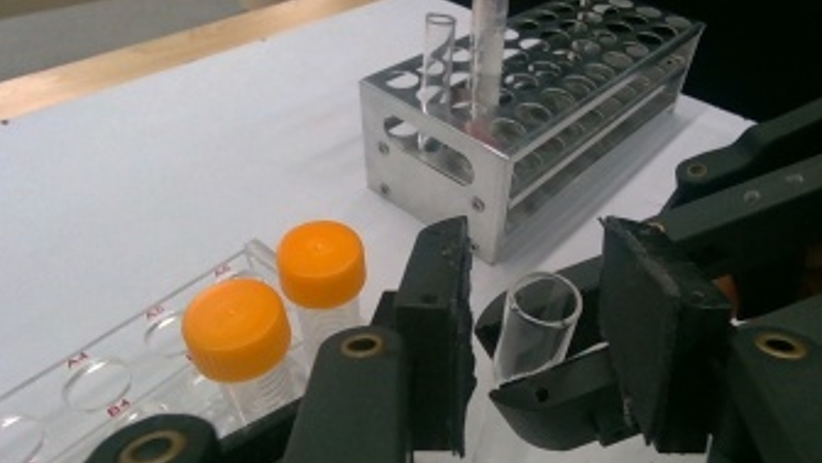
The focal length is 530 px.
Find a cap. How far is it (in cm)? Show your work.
Position in the image: (236, 317)
Endpoints: (219, 285), (255, 376)
Size in the image = √((255 - 219)² + (376 - 285)²) = 98 px
Actual size ≈ 2.2 cm
Distance from the camera = focal length × actual size / size in the image = 530 × 2.2 / 98 = 11.9 cm
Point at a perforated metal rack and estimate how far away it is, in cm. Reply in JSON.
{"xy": [598, 52], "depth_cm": 33.3}
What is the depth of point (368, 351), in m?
0.073
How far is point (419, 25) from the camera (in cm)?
52.0
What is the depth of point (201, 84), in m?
0.408
